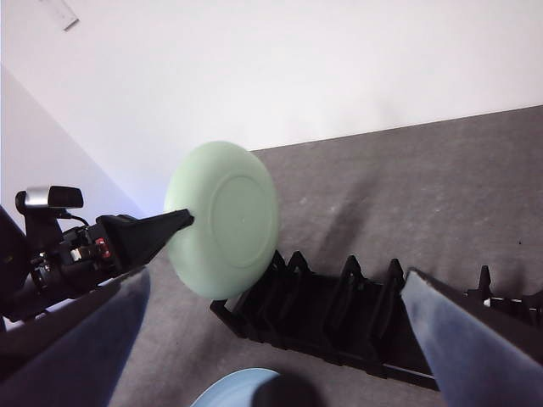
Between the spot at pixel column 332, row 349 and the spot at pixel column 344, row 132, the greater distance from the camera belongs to the spot at pixel column 344, row 132.
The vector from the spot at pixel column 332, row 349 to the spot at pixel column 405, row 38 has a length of 52.9 centimeters.
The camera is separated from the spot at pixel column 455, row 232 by 53.4 centimeters.
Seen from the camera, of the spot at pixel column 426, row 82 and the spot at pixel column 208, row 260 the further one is the spot at pixel column 426, row 82.
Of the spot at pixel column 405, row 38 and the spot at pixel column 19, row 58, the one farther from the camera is the spot at pixel column 19, row 58.
